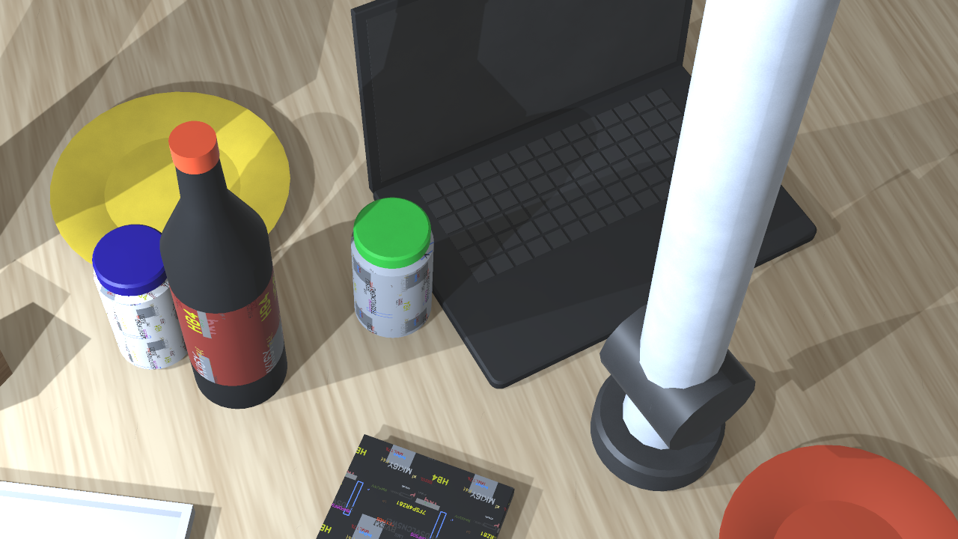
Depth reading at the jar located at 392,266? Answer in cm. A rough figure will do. 101 cm.
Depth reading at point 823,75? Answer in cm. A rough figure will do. 129 cm.
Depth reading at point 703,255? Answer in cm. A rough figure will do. 78 cm.
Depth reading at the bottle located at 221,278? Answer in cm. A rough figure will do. 90 cm.
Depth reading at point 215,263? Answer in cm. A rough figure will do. 89 cm.
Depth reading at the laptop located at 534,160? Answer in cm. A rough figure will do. 120 cm.
